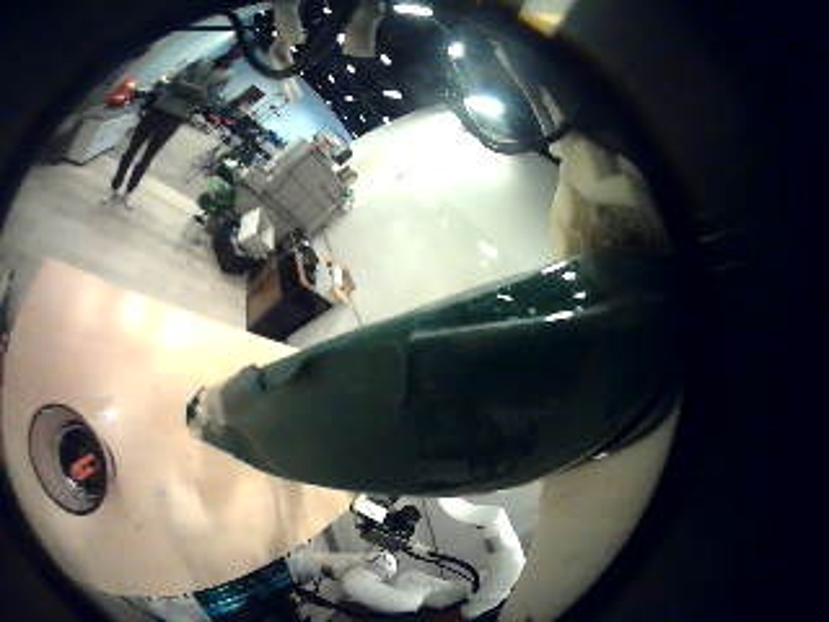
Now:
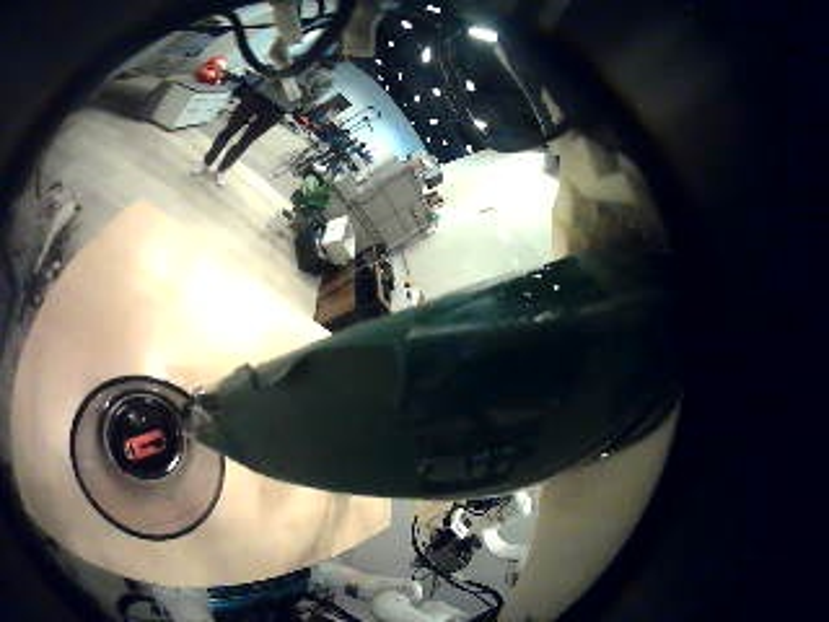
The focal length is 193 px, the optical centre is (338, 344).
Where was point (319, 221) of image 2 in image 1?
[232, 219]
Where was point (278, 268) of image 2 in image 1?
[198, 276]
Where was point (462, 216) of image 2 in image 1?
[378, 187]
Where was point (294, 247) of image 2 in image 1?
[211, 251]
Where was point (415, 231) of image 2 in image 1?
[332, 209]
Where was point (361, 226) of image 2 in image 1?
[276, 215]
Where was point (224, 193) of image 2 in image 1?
[134, 214]
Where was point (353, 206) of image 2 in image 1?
[264, 196]
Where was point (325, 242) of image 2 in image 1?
[241, 239]
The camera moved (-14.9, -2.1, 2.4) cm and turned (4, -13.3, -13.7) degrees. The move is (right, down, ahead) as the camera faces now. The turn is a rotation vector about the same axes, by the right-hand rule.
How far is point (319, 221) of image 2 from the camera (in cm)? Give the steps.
Match in image 1: (232, 219)
Lens distortion: too large to triangulate
Depth ≈ 187.4 cm
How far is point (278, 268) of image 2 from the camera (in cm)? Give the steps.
Match in image 1: (198, 276)
Lens distortion: too large to triangulate
Depth ≈ 167.9 cm
